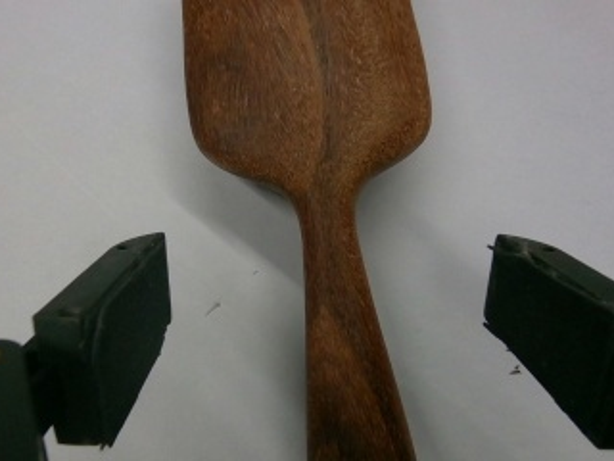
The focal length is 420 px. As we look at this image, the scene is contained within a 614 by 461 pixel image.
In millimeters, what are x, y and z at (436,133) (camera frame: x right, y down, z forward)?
(53, -40, 173)

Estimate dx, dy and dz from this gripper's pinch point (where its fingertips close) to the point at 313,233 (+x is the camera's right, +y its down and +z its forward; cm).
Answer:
(-0.3, -0.6, 1.1)

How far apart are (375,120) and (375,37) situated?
29 millimetres

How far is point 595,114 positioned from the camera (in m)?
0.18

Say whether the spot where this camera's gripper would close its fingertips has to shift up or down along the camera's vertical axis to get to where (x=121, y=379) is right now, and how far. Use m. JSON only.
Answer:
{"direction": "down", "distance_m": 0.018}

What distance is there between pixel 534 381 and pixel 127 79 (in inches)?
7.69

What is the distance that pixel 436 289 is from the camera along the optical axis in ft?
0.49

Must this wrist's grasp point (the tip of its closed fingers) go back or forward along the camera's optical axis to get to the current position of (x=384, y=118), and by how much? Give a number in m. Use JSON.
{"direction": "forward", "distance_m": 0.018}

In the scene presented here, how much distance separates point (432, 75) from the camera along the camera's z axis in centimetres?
18.4

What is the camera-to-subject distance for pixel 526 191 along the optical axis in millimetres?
164

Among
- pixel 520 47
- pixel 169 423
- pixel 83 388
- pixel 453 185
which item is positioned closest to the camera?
pixel 83 388

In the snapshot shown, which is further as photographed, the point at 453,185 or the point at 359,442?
the point at 453,185

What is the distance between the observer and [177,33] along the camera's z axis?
190 mm

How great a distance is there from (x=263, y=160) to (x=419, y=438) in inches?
3.89

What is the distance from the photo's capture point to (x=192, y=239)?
15.2cm

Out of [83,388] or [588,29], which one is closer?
[83,388]

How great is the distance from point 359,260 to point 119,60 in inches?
5.63

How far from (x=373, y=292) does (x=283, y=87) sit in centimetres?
7.5

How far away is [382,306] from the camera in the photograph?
0.477 ft

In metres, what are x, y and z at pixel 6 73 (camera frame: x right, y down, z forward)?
(-0.133, -0.069, 0.178)

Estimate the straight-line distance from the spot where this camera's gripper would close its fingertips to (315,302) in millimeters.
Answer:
15

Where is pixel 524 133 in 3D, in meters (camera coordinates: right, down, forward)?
(0.089, -0.040, 0.174)

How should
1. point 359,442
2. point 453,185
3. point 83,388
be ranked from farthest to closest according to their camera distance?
1. point 453,185
2. point 359,442
3. point 83,388

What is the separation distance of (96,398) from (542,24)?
9.12 inches

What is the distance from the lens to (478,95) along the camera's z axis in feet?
0.59

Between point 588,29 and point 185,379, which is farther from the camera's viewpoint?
point 588,29

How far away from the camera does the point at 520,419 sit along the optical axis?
0.13m
